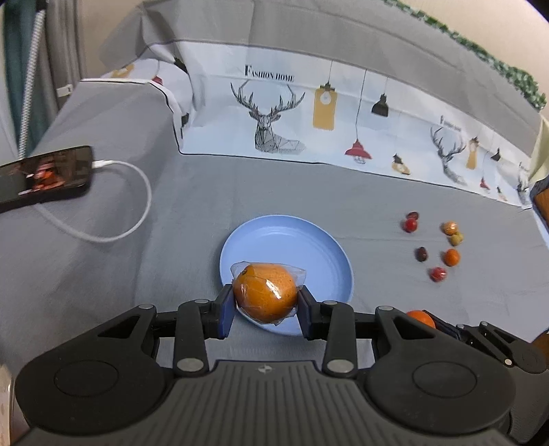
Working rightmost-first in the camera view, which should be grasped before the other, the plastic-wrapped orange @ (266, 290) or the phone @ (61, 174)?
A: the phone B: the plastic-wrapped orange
B: the plastic-wrapped orange
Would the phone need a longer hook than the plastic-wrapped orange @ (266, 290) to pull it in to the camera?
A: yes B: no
A: yes
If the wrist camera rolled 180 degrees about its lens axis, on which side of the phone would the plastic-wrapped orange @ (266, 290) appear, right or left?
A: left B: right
A: left
